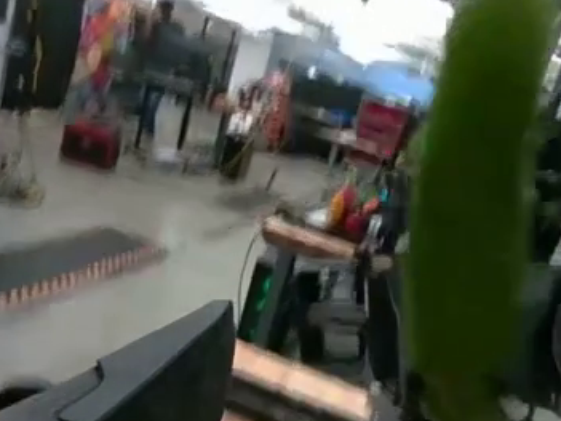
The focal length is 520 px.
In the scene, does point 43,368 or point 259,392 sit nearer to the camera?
point 259,392

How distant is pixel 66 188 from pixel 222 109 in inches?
73.05

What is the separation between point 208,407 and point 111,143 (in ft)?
17.989

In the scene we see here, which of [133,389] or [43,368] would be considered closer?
[133,389]

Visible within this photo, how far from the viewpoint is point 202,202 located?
523.2 cm

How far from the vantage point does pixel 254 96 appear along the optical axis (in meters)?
5.604

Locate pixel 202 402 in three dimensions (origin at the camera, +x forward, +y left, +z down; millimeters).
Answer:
(88, 13, 32)

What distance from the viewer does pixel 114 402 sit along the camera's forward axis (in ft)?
0.218

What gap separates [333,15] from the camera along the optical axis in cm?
522.8

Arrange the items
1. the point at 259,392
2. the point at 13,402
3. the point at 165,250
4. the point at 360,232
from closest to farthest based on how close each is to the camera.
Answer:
the point at 13,402
the point at 259,392
the point at 360,232
the point at 165,250

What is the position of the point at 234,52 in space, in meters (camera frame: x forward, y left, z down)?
(5.550, 0.451, -1.625)

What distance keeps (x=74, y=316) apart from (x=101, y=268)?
63.2 centimetres

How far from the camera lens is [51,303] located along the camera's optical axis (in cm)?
269.1

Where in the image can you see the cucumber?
[473, 186]

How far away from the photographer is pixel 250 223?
489.3cm

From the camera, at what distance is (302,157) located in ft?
18.275

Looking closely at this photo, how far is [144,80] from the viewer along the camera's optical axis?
565.2cm

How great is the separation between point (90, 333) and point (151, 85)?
145.37 inches
